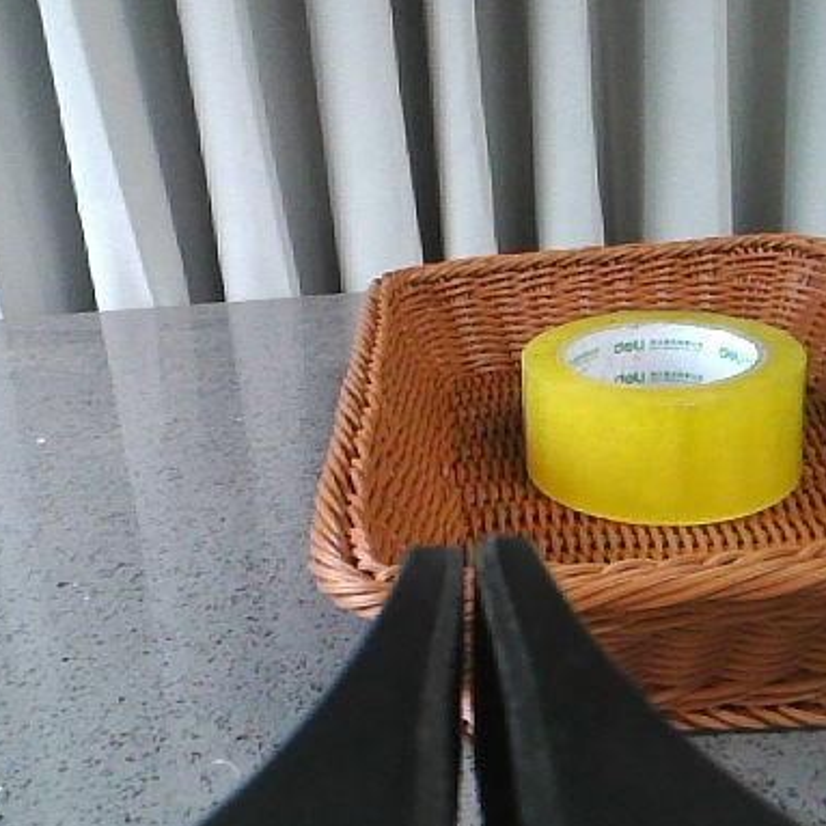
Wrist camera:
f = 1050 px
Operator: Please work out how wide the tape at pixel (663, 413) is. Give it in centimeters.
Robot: approx. 10.6 cm
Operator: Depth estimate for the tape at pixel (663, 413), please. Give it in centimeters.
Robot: approx. 37.5 cm
